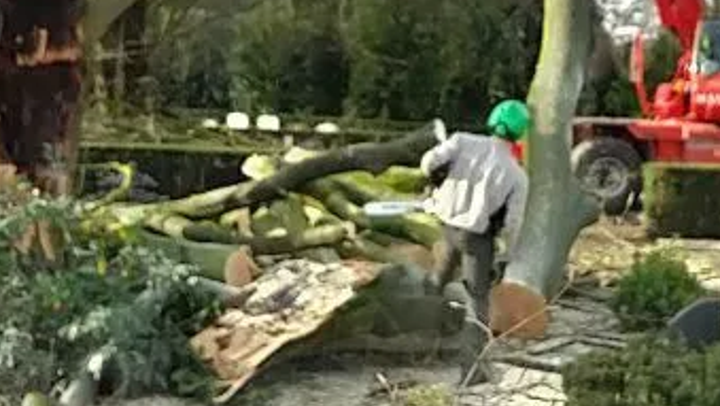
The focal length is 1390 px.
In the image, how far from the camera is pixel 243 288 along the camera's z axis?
26.5 feet

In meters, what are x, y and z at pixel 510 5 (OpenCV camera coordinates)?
(2.92, -3.84, 26.76)

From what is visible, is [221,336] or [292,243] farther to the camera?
[292,243]

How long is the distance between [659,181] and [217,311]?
902 centimetres

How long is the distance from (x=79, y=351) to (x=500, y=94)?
1978cm

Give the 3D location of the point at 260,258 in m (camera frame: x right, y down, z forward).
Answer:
(-0.65, 0.36, 9.28)

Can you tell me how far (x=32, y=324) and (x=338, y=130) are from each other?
598 inches

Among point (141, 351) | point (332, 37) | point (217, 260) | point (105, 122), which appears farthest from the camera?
point (332, 37)

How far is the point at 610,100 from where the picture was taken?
2684cm

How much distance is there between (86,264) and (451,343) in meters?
2.13

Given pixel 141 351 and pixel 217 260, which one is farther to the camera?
pixel 217 260

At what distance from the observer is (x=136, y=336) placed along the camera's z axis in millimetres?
7110

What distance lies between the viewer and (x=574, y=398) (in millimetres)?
3427

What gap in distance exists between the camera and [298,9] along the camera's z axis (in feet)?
89.4

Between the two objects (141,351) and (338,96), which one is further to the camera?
(338,96)

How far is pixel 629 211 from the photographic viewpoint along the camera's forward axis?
59.1 ft

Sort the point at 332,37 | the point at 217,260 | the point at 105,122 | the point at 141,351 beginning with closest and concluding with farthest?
the point at 141,351 → the point at 217,260 → the point at 105,122 → the point at 332,37

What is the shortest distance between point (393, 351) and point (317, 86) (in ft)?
65.1

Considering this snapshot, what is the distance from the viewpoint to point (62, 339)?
22.8 ft

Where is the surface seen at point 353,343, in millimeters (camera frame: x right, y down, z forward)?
(-31, 789, 7960)

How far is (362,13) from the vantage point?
2657cm

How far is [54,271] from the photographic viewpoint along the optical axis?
742 cm

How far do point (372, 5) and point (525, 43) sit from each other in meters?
3.06
